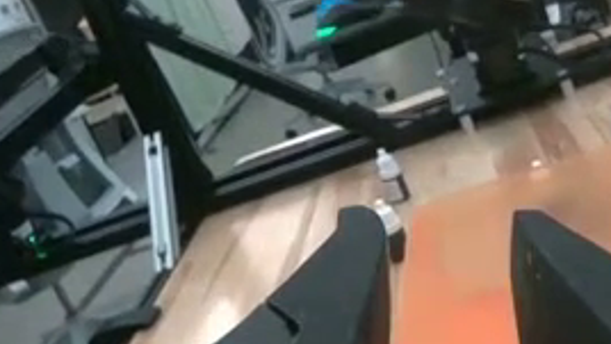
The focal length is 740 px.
Operator: Depth of pixel (x=561, y=87) from the viewer? Answer in centimeters.
Robot: 72.7 cm
Operator: I'd like the distance from the camera to pixel (x=3, y=144). Answer in centimeters.
Robot: 88.4 cm
Operator: Going by depth from the camera, is pixel (x=516, y=62) the nearer one relative to pixel (x=368, y=324)?
Robot: no
Operator: Please report the distance between the lens and pixel (x=555, y=64). Answer in centimeters.
Robot: 73.9 cm
Operator: From pixel (x=3, y=144), how far is pixel (x=368, y=324)? Answer in centimeters.
Robot: 88.1 cm
Operator: Pixel (x=573, y=238) — depth? Answer in centimeters.
Robot: 9.2 cm
